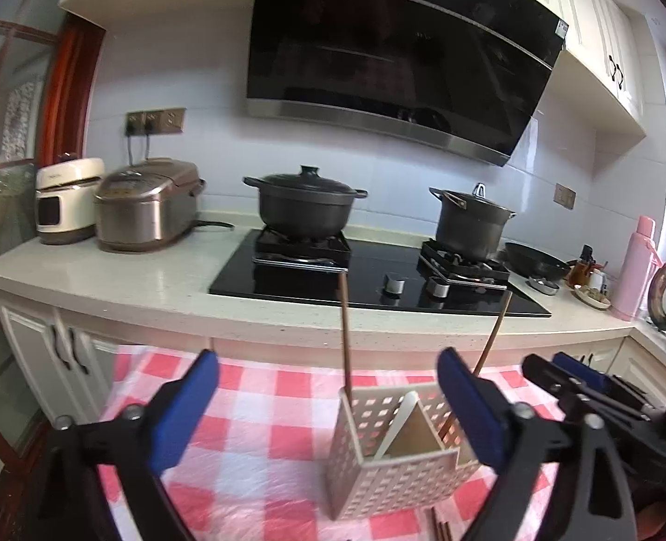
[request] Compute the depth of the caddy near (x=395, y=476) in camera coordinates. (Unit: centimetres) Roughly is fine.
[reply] 18 centimetres
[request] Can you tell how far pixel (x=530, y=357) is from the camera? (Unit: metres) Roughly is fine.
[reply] 0.16 metres
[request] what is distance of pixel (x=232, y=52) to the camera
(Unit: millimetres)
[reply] 722 millimetres
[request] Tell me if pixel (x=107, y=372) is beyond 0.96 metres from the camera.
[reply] no
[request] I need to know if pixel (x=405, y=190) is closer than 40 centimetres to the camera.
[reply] no
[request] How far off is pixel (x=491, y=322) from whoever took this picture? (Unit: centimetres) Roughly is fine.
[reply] 51 centimetres
